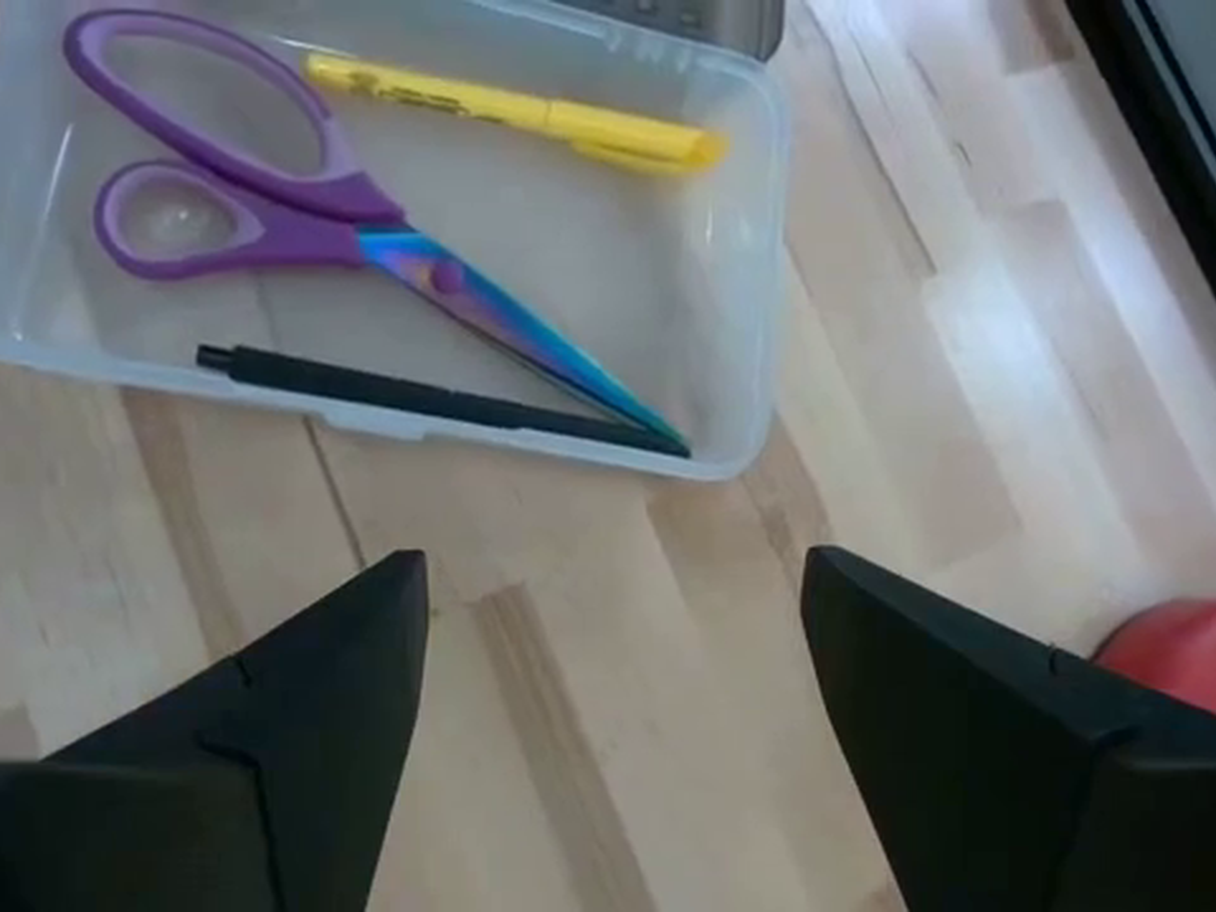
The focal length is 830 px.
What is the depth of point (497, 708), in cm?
23.5
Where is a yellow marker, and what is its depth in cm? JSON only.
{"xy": [510, 107], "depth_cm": 25.6}
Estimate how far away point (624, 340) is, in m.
0.265
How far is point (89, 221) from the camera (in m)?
0.230
